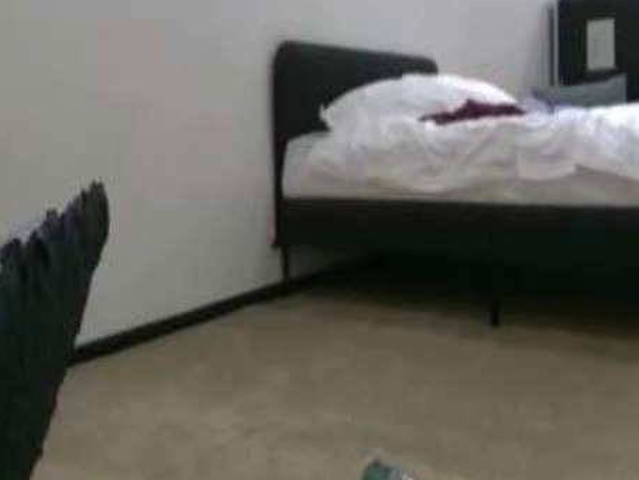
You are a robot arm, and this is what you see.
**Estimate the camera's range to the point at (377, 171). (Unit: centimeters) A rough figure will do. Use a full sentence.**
In this image, the depth of the point at (377, 171) is roughly 262 cm.

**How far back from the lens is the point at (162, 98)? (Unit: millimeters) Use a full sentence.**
The camera sees the point at (162, 98) at a depth of 2502 mm.

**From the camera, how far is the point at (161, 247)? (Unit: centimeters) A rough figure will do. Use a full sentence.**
Looking through the camera, the point at (161, 247) is about 250 cm away.

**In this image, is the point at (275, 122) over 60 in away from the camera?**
yes

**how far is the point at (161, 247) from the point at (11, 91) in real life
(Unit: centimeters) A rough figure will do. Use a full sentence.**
From the point at (11, 91) to the point at (161, 247) it is 66 cm.

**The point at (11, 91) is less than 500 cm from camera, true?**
yes

